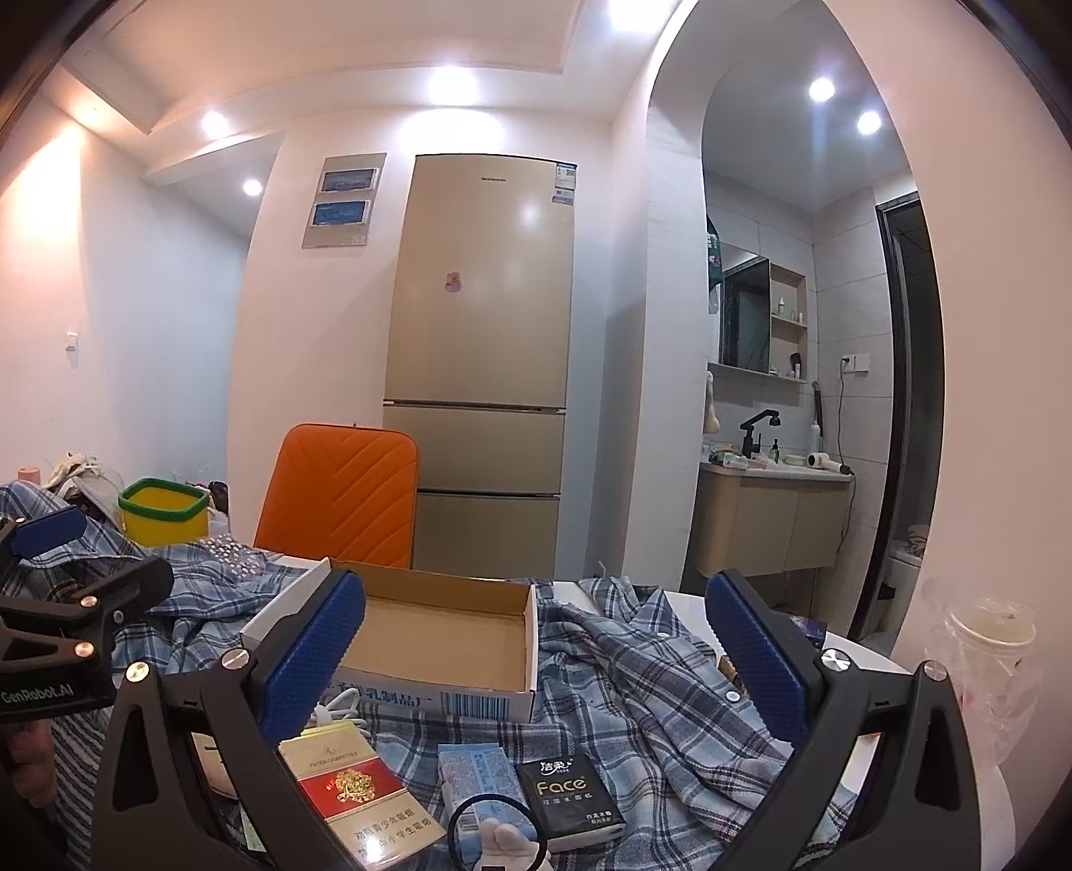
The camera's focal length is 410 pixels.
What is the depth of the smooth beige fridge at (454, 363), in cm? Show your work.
Physical size: about 50.7 cm
Endpoints: (388, 360), (566, 370)
Size in the image = sqrt((566 - 388)^2 + (370 - 360)^2) = 178 px
Distance = focal length * physical size / size in the image = 410 * 50.7 / 178 = 116.8 cm
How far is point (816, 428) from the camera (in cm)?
166.8
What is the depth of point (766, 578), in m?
1.854
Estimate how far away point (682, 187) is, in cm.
120.5
